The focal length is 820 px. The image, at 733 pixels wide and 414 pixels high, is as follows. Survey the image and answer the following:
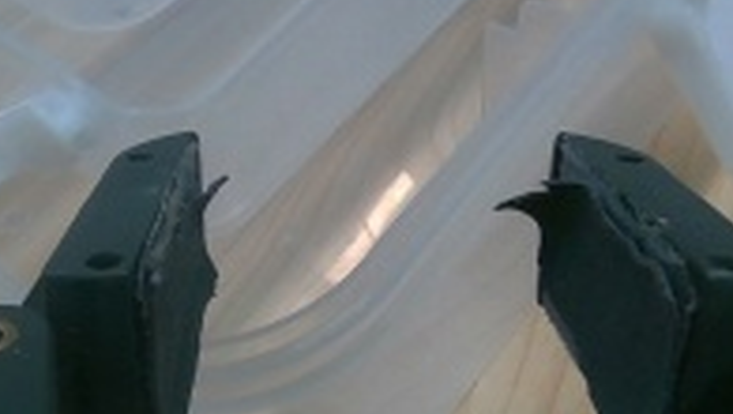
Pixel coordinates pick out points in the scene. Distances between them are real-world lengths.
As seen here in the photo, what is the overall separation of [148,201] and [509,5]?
9.49 inches

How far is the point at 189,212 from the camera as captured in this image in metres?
0.09

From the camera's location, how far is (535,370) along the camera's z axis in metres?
0.21

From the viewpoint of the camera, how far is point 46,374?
0.07 m

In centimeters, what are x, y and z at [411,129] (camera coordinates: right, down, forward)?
(1.4, -2.5, 26.8)

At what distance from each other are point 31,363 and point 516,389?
0.528ft

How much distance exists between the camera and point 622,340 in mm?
86

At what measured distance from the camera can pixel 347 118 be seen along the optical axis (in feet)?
0.86

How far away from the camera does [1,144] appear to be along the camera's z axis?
0.645 feet

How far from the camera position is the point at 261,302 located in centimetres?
23.2

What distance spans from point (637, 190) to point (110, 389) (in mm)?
60

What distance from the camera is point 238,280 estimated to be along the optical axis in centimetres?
23.7

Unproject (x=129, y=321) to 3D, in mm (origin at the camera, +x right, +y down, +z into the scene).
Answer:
(-22, 11, 75)

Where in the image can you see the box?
(328,382)
